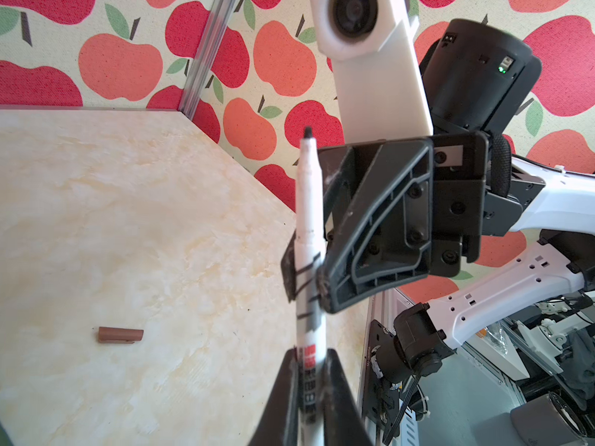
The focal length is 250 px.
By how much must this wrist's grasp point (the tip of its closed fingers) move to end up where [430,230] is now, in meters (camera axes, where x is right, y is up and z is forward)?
(0.056, 0.046, 0.017)

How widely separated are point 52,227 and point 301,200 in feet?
1.306

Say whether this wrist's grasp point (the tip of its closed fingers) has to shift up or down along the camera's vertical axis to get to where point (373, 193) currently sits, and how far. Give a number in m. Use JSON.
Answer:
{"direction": "up", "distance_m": 0.060}

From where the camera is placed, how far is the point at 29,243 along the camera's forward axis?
1.007 ft

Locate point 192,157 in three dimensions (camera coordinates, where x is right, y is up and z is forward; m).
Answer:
(-0.249, 0.149, 0.611)

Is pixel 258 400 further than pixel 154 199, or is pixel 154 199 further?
pixel 154 199

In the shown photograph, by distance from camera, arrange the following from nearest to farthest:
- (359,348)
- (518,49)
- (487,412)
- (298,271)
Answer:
(298,271) < (518,49) < (359,348) < (487,412)

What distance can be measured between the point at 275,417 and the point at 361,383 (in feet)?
1.454

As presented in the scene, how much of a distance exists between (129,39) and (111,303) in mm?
527

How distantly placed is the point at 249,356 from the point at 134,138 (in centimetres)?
47.2

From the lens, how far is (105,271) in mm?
331

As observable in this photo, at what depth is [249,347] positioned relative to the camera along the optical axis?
366 millimetres

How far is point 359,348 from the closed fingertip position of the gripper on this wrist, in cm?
44.7

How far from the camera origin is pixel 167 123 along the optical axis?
2.129 feet

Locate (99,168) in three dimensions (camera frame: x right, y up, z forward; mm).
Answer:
(-330, 86, 435)

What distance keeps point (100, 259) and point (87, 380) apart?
13.8 cm

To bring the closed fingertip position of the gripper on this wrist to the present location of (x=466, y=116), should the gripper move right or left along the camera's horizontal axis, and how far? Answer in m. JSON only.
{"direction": "right", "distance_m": 0.102}

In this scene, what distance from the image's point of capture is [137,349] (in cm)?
29.4

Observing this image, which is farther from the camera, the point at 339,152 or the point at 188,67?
the point at 188,67

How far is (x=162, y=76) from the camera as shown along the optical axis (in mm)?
660

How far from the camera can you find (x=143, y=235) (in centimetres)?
39.7

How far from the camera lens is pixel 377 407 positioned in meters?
0.408

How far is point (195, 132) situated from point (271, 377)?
0.607 meters

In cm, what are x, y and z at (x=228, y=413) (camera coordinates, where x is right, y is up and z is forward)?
(-7.9, -20.7, 29.9)

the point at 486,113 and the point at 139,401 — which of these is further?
the point at 139,401

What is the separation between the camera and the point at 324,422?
0.067 metres

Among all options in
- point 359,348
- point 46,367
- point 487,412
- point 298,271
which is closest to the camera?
point 298,271
